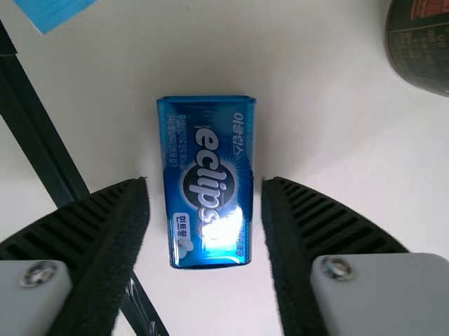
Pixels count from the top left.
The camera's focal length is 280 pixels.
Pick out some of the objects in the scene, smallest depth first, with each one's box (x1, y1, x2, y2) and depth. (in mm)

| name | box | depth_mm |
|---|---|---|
| dark cylindrical can | [386, 0, 449, 97] | 98 |
| blue eclipse mint tin | [157, 96, 255, 268] | 109 |
| black strip | [0, 22, 168, 336] | 122 |

